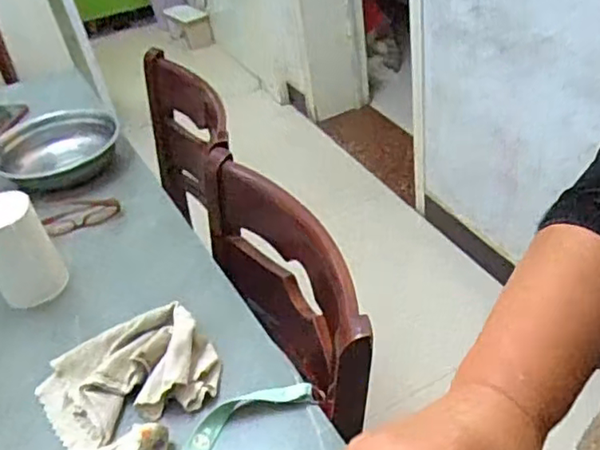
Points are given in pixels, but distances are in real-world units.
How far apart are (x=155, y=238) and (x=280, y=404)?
367 mm

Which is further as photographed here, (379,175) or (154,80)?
(379,175)

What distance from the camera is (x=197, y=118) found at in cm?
107.7

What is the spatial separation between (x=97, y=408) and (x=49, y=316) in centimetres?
21.0

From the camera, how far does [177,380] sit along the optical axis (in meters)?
0.66

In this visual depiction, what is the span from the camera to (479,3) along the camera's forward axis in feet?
4.68

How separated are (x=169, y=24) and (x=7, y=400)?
2.35 metres

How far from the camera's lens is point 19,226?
787 millimetres

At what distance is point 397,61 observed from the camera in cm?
252.3

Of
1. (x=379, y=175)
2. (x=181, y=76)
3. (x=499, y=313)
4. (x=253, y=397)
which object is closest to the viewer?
(x=499, y=313)

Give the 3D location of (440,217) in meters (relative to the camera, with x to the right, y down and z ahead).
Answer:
(0.415, -0.022, 1.776)

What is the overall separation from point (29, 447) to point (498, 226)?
1372 mm

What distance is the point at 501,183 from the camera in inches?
63.90

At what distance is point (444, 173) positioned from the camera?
1703 mm

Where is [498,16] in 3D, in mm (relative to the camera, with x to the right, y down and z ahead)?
(466, -489, 1416)

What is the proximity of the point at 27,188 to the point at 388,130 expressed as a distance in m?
1.62

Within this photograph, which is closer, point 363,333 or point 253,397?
point 363,333

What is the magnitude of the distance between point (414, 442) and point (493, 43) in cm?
142.0

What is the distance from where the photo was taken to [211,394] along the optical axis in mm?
677

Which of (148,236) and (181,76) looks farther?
(181,76)

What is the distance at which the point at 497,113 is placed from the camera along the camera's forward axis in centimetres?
149.1

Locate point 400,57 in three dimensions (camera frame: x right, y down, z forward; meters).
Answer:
(0.416, -0.683, 2.503)

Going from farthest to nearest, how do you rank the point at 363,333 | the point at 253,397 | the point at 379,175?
the point at 379,175 > the point at 253,397 > the point at 363,333
